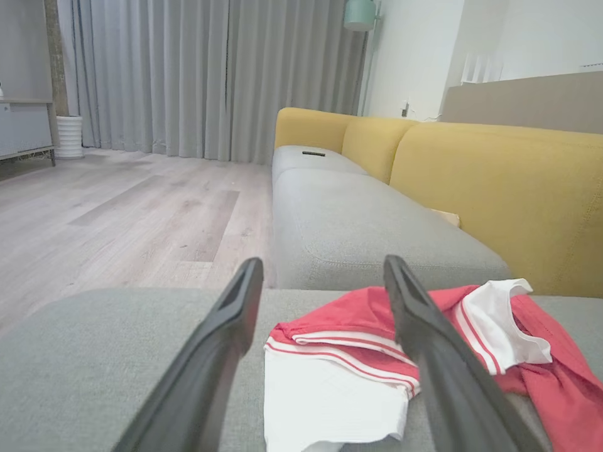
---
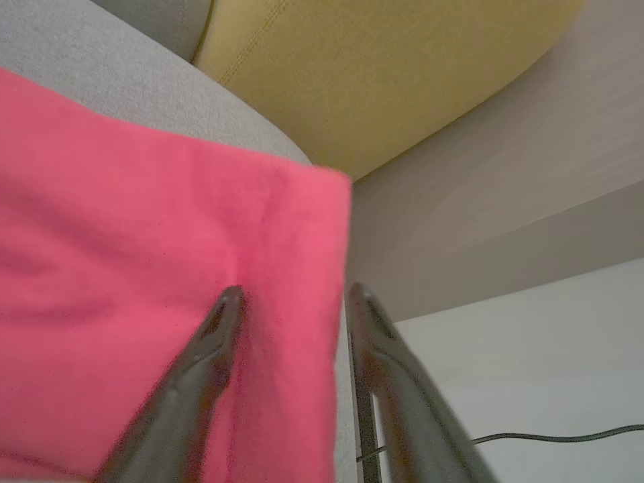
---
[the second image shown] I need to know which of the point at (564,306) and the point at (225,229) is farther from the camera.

the point at (564,306)

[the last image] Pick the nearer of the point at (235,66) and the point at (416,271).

the point at (235,66)

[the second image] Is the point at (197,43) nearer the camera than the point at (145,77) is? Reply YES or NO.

NO

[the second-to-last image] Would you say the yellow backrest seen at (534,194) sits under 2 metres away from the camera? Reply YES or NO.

YES

